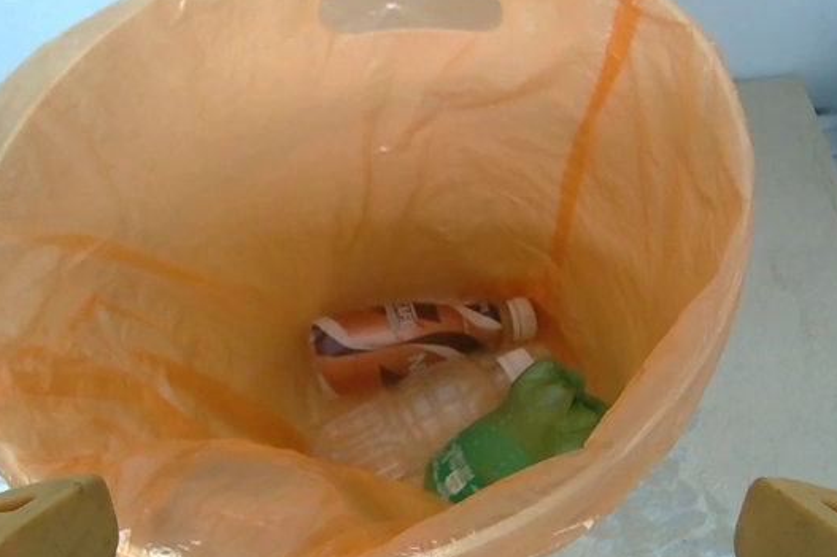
Prompt: Determine whether the bin at (678, 380) must move left or right to become horizontally centred in the image.
Response: left

Prompt: In terms of the image's left and right, which way does the bin at (678, 380) go to reach the brown-labelled bottle at (416, 337)?
Response: left

Prompt: Relative to where the brown-labelled bottle at (416, 337) is, is the bin at (678, 380) closer to the lens or farther from it?
Response: closer

